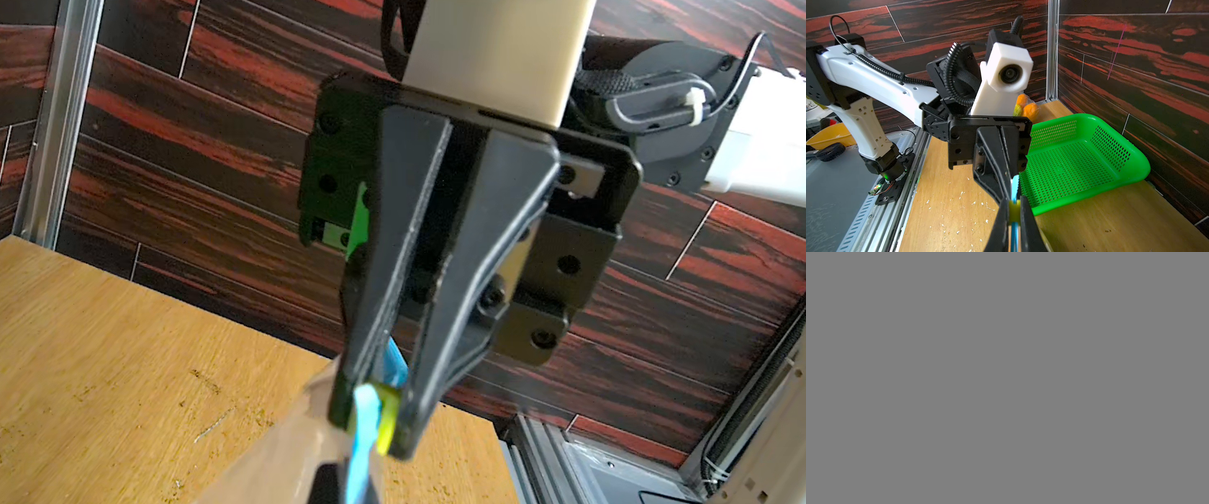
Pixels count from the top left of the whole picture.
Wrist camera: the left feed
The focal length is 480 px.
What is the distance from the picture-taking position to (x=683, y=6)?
0.567 meters

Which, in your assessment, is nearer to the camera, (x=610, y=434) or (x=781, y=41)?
(x=781, y=41)

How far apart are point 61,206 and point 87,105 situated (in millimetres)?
131

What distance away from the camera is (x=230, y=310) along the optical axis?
65.2 cm

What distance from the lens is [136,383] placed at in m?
0.470

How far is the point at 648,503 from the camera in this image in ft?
2.379

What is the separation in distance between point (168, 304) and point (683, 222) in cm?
66.5

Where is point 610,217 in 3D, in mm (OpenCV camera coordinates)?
(61, -11, 157)

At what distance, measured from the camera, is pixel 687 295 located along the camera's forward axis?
71.6 cm

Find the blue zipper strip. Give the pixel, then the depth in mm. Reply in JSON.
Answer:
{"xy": [359, 460], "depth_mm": 93}

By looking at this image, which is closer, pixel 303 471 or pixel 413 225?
pixel 413 225

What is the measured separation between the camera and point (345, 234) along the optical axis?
176 mm

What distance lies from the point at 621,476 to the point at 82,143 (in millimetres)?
836

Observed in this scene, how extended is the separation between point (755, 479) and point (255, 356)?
1.570 feet

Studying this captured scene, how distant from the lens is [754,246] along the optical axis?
2.297 feet

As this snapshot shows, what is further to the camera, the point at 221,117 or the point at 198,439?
the point at 221,117

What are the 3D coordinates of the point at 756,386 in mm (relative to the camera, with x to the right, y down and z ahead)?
(478, 167, 766)

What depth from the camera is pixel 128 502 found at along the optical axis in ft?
1.236
